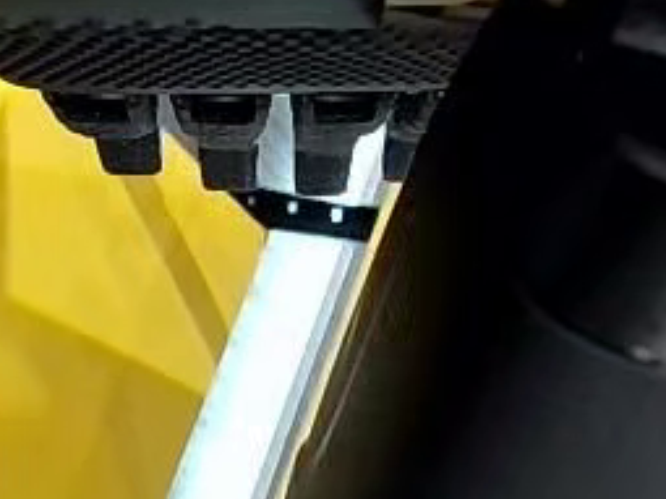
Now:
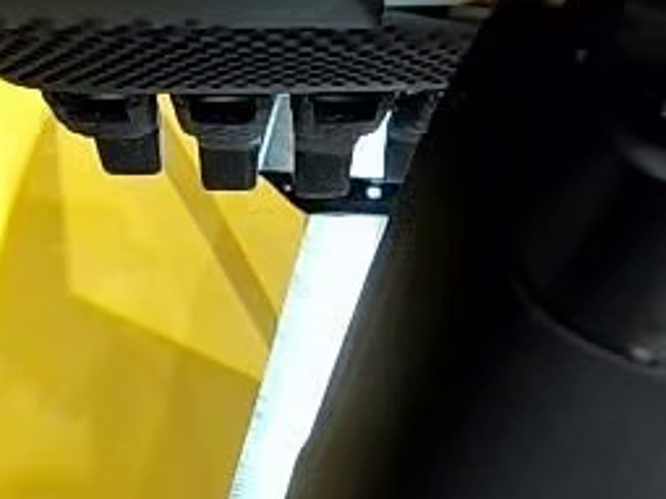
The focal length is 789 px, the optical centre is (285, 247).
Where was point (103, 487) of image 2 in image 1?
[26, 494]
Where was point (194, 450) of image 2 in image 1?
[127, 460]
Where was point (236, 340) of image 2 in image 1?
[181, 353]
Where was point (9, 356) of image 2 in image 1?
out of view
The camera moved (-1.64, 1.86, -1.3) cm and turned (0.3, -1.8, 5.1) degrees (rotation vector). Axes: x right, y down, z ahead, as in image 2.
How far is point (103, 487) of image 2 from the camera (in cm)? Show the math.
Match in image 1: (26, 494)
Lens distortion: small
With the camera's turn undone = (26, 494) rotated by (-0.3, 1.8, -5.1) degrees = (76, 517)
Shift in y = 517 - 487 = 30 px
Pixels from centre = 517 - 247 = 270 px
Depth = (focal length * move down - pixels from centre * move ahead) / shift = (789 * 1.86 - 270 * (-1.3)) / 30 = (1467.54 - (-351)) / 30 = 1818.54 / 30 = 60.6 cm
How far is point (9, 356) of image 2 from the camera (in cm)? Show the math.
Match in image 1: out of view, so can't triangulate
Estimated depth: about 51.4 cm
